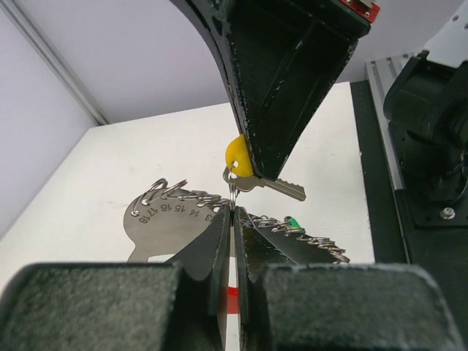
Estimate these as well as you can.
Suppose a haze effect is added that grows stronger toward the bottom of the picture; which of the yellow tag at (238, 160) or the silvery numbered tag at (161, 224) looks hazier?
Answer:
The silvery numbered tag.
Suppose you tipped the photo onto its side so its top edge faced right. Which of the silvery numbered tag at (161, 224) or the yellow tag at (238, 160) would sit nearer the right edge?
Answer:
The yellow tag.
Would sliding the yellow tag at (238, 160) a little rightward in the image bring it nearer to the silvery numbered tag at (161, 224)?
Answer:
No.
